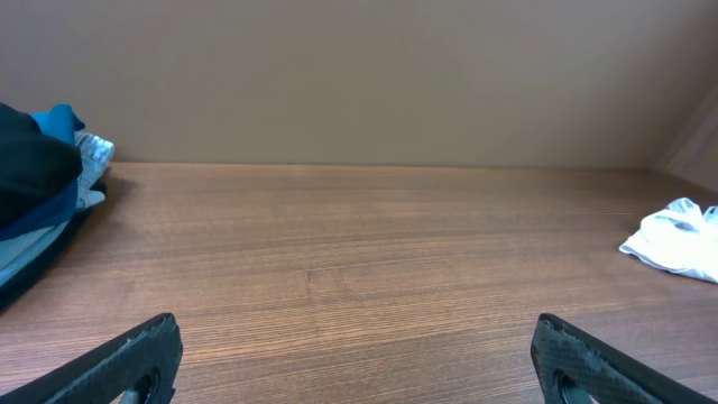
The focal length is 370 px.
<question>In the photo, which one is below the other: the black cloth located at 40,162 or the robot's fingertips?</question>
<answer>The robot's fingertips.</answer>
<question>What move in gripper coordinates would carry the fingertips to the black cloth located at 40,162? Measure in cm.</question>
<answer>28.7 left, 3.8 down, 23.6 forward</answer>
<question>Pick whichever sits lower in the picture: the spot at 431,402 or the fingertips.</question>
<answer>The spot at 431,402.</answer>
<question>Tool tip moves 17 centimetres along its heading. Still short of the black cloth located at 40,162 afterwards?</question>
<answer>Yes.</answer>
